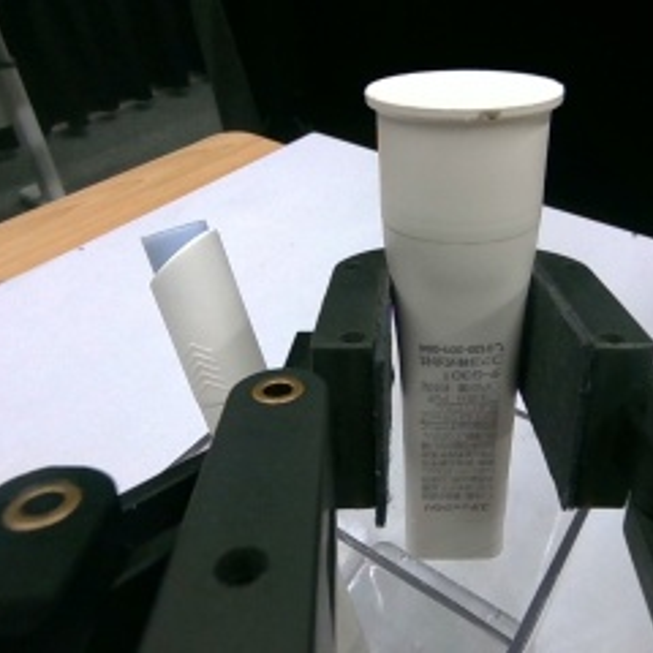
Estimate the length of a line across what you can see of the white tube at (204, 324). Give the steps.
Actual span ≈ 1.2 cm
Opposite edges: (171, 337), (245, 310)
Apparent span = sqrt((245 - 171)^2 + (337 - 310)^2) = 79 px
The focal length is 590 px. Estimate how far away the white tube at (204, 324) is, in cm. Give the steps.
Distance from the camera = focal length * actual span / apparent span = 590 * 1.2 / 79 = 9.0 cm
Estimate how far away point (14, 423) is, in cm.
23.7
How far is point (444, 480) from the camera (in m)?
0.101
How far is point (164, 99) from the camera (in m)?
2.308
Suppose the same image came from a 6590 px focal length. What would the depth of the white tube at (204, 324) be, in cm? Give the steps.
Distance from the camera = focal length * actual span / apparent span = 6590 * 1.2 / 79 = 100.1 cm
